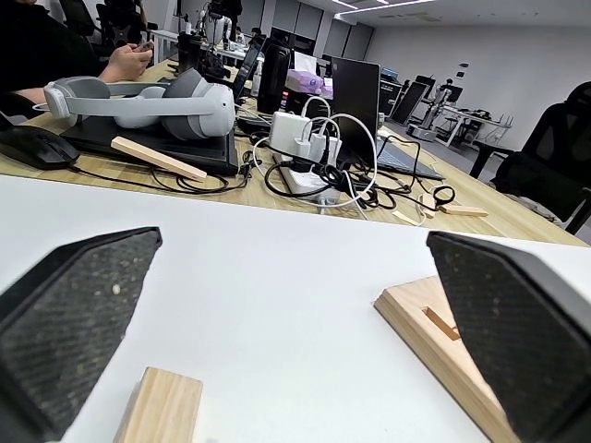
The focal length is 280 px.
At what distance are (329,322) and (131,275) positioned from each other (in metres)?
0.224

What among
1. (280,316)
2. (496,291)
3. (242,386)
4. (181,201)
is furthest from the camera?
(181,201)

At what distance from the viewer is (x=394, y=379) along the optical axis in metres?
0.230

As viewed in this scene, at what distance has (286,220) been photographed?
415mm

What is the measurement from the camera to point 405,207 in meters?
0.598

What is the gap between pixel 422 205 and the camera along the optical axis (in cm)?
61.5

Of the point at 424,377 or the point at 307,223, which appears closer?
the point at 424,377

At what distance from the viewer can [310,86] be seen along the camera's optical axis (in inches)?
42.20

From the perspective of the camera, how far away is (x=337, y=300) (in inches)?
11.79

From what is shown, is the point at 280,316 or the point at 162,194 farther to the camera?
the point at 162,194

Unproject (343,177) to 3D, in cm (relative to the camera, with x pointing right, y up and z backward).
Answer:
(8.9, 9.1, -50.0)

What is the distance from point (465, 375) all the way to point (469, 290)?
19.3 centimetres

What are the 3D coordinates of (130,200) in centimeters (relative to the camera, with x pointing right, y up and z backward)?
(-20.9, 3.5, -36.0)

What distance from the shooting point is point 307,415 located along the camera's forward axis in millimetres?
194

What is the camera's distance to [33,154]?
1.210 ft

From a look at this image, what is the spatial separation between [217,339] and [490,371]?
0.205 metres

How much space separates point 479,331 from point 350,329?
8.46 inches

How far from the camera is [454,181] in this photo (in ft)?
2.876

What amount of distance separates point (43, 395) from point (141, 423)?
13.3 cm

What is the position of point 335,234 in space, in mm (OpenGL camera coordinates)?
(63, -9, -416)

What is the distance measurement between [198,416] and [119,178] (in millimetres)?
352

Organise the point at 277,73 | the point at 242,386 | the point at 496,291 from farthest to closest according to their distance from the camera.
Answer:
the point at 277,73, the point at 242,386, the point at 496,291

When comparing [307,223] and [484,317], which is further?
[307,223]
